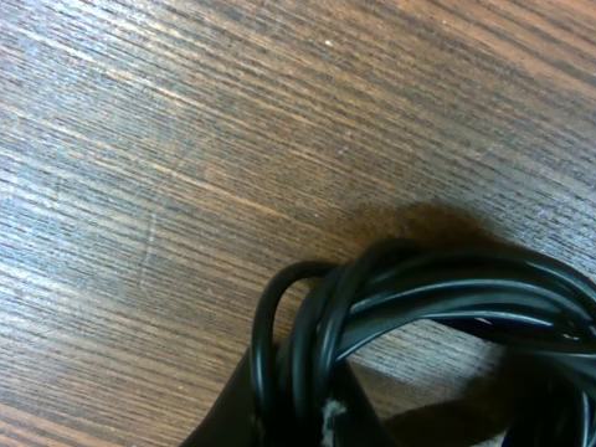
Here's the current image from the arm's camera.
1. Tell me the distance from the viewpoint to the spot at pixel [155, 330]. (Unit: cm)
9.5 cm
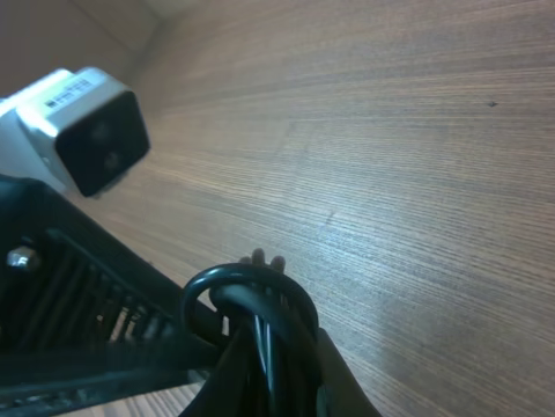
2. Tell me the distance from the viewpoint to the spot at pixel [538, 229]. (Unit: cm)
21.3 cm
